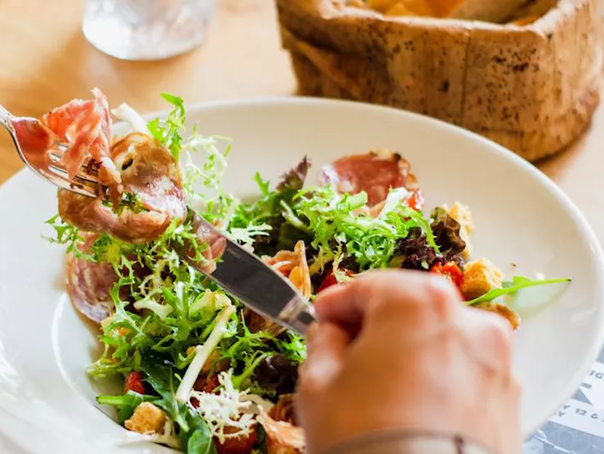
From the white plate at pixel (51, 344) to the silver fork at pixel (14, 128) it is 4.1in.
The camera sees the cured ham slice at pixel (117, 170) at a depth of 24.3in.
The estimated depth of the salami slice at pixel (370, 174) from the camera is 28.7in.
In the depth comparison of the surface at (475, 325) and the knife, the closer one is the surface at (475, 325).
The distance from the camera to the white plate at pixel (51, 344) is 26.1in.
